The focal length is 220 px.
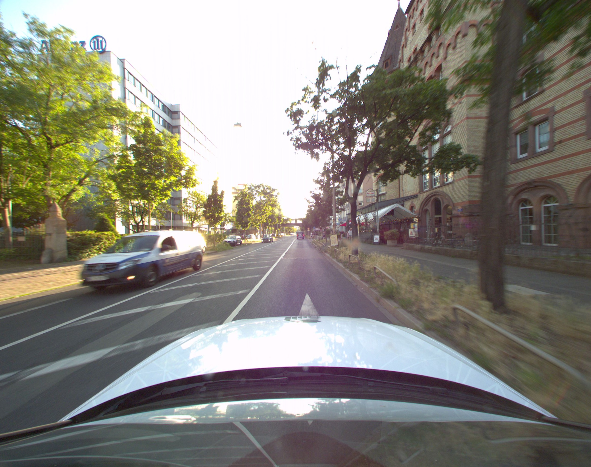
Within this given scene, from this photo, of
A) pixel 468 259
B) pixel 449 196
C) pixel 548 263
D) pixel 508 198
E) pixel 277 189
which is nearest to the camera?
pixel 548 263

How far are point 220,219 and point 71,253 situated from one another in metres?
12.1

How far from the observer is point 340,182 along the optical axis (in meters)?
14.2

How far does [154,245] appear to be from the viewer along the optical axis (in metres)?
9.05

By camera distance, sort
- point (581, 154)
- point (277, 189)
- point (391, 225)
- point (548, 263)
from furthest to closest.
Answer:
point (277, 189) → point (391, 225) → point (581, 154) → point (548, 263)

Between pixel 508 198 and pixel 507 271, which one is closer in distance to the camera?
pixel 507 271

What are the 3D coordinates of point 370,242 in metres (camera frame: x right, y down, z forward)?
(6.82, 0.98, 21.42)

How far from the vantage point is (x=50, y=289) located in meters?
7.20

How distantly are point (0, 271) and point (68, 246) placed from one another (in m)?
3.32

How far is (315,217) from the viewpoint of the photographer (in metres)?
31.2

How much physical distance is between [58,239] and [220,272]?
1076 centimetres

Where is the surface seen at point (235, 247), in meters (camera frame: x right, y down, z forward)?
(-8.12, 1.89, 27.84)

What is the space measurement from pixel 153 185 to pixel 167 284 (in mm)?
8882

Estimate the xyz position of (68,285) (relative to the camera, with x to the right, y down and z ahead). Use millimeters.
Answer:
(-8127, 1852, 7777)

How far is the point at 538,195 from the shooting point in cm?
1185

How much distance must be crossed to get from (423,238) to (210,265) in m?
11.6

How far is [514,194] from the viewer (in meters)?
13.2

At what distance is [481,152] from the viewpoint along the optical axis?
3.29m

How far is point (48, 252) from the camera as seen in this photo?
11816 mm

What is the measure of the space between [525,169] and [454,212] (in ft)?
13.4

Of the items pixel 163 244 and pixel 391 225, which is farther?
pixel 391 225

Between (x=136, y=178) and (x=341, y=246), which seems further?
(x=341, y=246)

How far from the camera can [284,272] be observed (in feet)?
28.5
